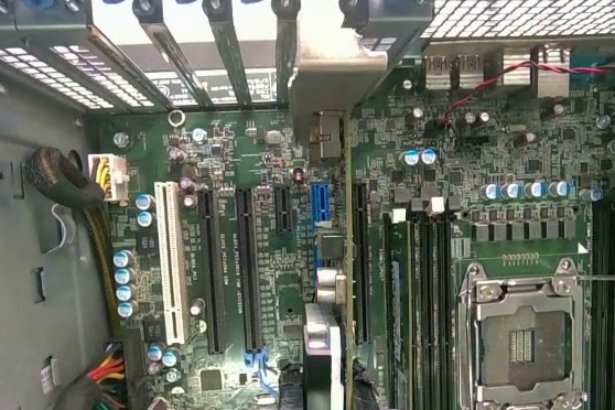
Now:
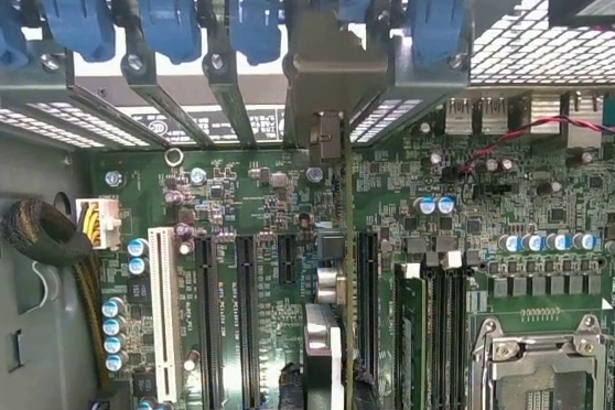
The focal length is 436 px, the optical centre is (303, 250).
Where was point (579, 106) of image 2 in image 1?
[547, 58]
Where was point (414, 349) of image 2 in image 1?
[403, 289]
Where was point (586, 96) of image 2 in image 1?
[554, 49]
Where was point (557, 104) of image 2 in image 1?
[527, 57]
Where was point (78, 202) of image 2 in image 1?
[90, 157]
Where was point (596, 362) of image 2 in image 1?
[574, 302]
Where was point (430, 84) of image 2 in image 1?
[400, 18]
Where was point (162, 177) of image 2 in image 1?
[166, 138]
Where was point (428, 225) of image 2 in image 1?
[413, 177]
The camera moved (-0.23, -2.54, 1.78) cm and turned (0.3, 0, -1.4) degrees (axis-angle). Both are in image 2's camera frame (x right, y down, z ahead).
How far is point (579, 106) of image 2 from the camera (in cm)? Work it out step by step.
Match in image 1: (547, 58)
Lens distortion: small
With the camera's turn undone = (547, 58) rotated by (-0.3, 0, 1.4) degrees = (551, 67)
Disparity in y = 67 - 106 = -39 px
Pixels from centre = 67 - 250 = -183 px
Depth = (focal length × move down - pixels from centre × move ahead) / disparity = (436 × (-2.54) - (-183) × 1.78) / (-39) = (-1107.44 - (-325.74)) / (-39) = -781.7 / (-39) = 20.0 cm
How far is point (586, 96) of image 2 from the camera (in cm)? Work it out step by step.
Match in image 1: (554, 49)
Lens distortion: small
With the camera's turn undone = (554, 49) rotated by (-0.3, 0, 1.4) degrees = (558, 58)
Disparity in y = 58 - 96 = -38 px
Pixels from centre = 58 - 250 = -192 px
Depth = (focal length × move down - pixels from centre × move ahead) / disparity = (436 × (-2.54) - (-192) × 1.78) / (-38) = (-1107.44 - (-341.76)) / (-38) = -765.68 / (-38) = 20.1 cm
